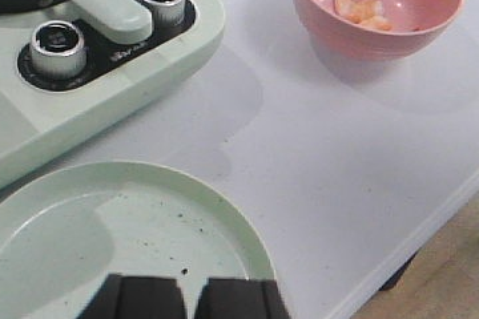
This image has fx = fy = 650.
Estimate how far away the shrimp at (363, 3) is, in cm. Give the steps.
Physical span: about 3.9 cm
Endpoints: (334, 3), (381, 3)
Span in pixels = 381 - 334 = 47 px
Depth = focal length * physical span / span in pixels = 650 * 3.9 / 47 = 53.9 cm
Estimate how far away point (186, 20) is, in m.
0.456
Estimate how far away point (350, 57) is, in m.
0.510
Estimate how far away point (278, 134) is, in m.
0.486
